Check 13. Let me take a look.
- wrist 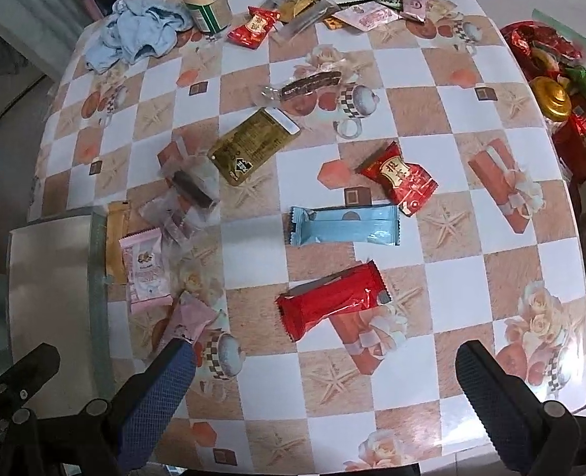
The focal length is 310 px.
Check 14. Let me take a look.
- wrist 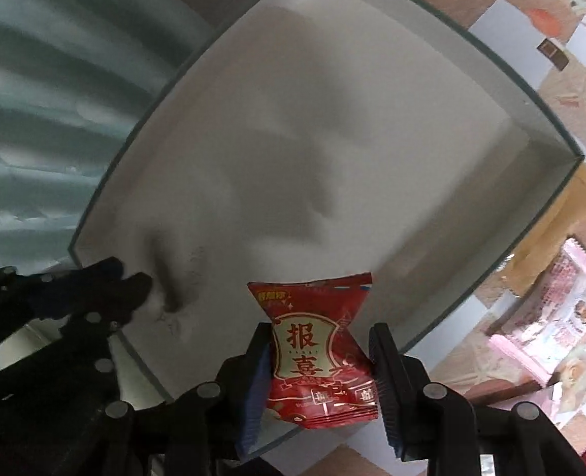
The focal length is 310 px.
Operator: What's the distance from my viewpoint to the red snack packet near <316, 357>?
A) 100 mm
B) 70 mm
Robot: A
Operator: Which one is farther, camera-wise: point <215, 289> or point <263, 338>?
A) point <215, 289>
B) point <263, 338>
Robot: A
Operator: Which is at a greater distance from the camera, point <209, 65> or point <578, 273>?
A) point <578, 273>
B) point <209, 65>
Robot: B
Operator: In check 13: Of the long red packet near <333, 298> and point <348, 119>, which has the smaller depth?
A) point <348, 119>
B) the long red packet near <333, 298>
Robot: B
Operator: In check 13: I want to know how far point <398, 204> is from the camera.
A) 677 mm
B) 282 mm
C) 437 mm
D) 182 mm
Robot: B
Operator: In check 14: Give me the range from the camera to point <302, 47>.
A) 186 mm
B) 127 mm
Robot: A
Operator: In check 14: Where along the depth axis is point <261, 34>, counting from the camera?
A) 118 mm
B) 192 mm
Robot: B
